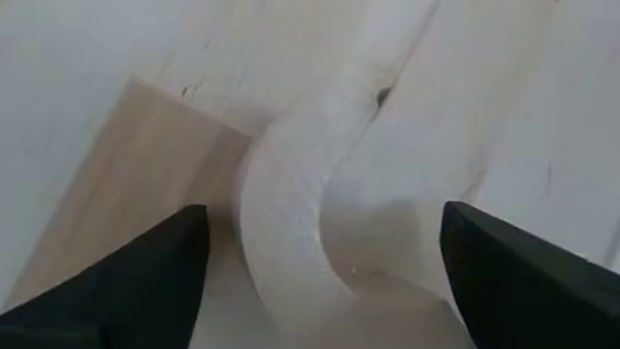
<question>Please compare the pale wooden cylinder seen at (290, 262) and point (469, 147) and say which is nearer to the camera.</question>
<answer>the pale wooden cylinder seen at (290, 262)</answer>
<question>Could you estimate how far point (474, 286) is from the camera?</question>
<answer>92 millimetres</answer>
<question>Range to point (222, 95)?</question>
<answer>110 millimetres</answer>
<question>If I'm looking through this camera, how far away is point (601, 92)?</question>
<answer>135 millimetres</answer>
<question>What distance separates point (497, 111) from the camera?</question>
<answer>127 millimetres</answer>
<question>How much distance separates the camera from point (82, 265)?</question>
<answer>102 millimetres</answer>
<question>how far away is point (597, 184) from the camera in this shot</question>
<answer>133 millimetres</answer>
